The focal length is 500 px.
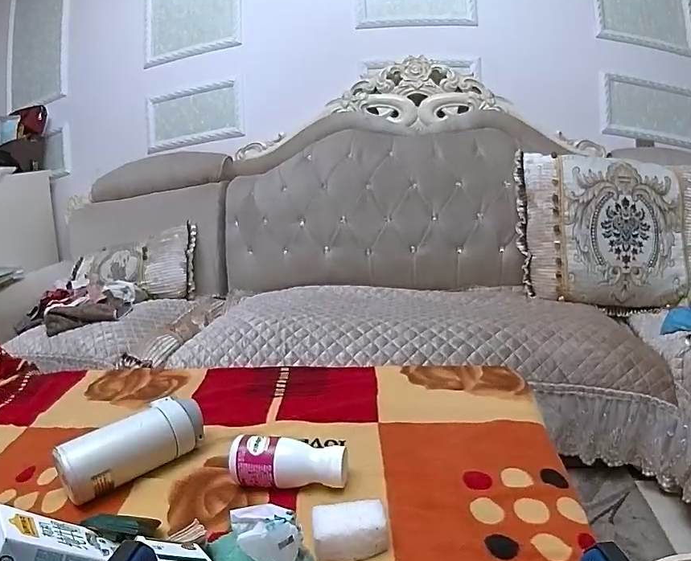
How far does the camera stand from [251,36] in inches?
79.19

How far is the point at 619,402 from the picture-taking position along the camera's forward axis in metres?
1.107

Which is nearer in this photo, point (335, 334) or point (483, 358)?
point (483, 358)

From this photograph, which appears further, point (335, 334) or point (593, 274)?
point (593, 274)

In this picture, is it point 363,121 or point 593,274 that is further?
point 363,121

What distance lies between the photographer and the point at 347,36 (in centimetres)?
194.2

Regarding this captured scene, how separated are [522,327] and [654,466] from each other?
53.3 cm

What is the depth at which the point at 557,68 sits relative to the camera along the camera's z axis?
1805 mm

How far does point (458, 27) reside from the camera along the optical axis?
185.4cm

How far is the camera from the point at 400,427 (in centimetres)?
55.0

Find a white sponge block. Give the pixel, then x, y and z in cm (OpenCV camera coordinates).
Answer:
(351,532), at (0.4, 18.7, 33.6)

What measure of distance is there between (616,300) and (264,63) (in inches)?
66.38

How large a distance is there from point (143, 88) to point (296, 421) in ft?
6.992

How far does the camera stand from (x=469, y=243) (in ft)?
5.577

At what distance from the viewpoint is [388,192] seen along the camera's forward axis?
1750 mm

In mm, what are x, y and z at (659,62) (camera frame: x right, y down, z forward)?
(1298, -1048, 1699)

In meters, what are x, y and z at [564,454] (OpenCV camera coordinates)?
(0.585, 0.438, 1.167)

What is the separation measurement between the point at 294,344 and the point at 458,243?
73.0cm
